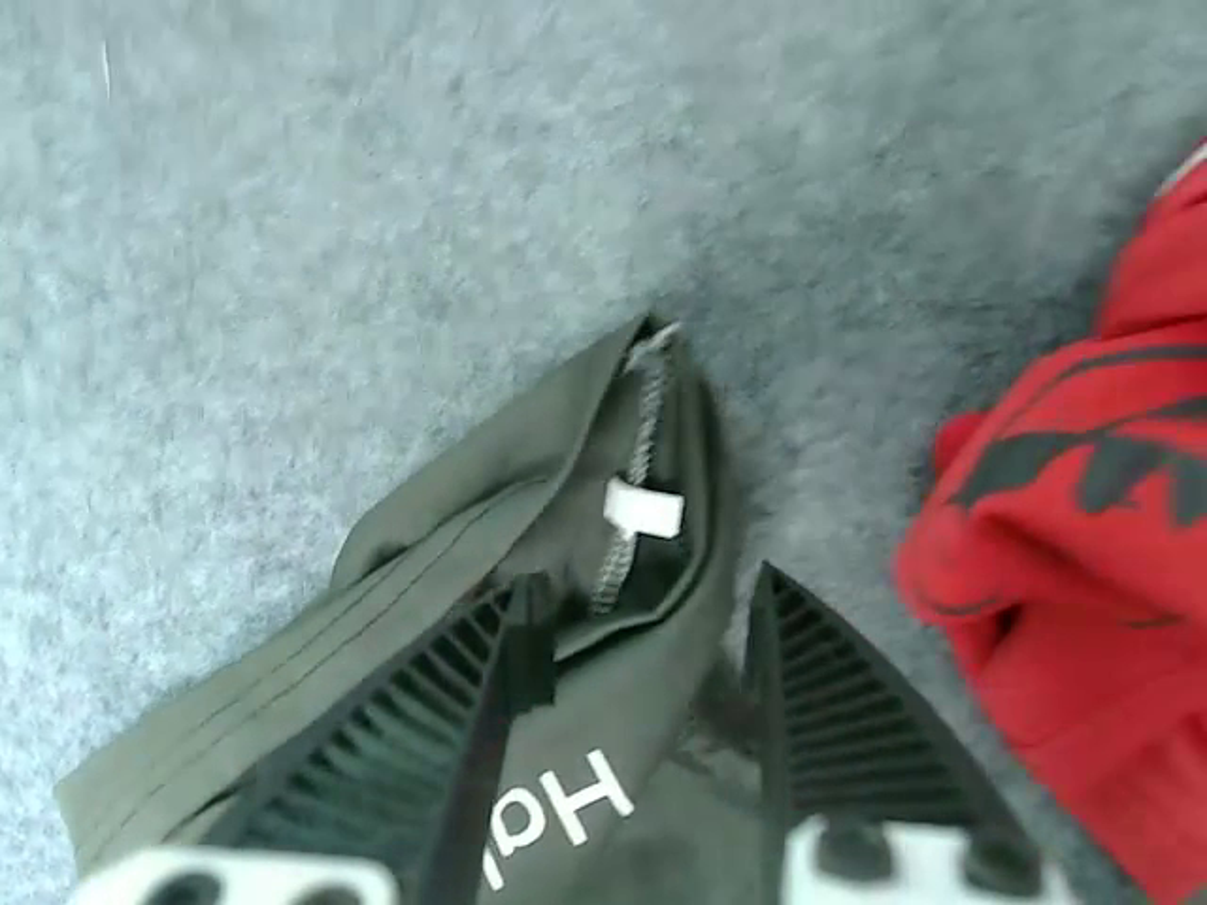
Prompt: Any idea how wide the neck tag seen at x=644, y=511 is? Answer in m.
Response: approx. 0.012 m

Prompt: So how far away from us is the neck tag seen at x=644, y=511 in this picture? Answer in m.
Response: approx. 0.204 m

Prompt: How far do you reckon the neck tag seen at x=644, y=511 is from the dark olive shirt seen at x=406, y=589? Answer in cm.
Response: approx. 6.4 cm

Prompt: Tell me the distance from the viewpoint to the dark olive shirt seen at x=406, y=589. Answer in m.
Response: approx. 0.215 m

